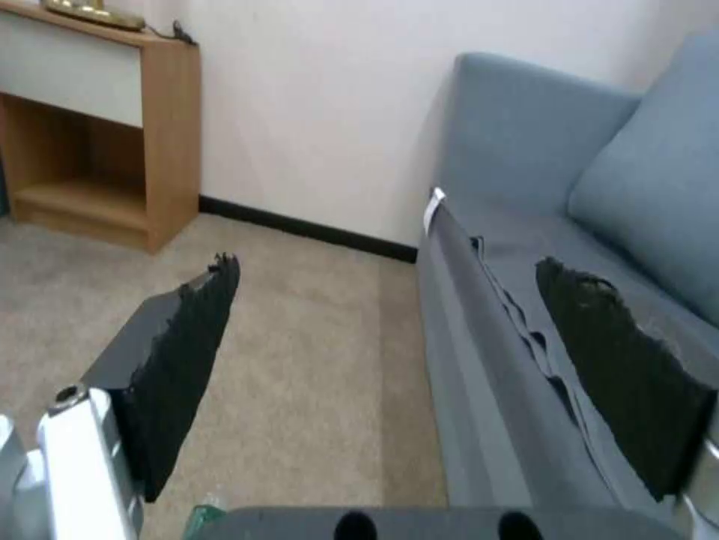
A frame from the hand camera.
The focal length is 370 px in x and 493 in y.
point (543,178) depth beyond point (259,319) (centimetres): 16.1
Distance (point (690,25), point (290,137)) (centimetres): 128.0
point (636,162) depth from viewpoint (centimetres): 86.4
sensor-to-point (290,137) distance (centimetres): 127.8
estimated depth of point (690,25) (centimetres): 111.0
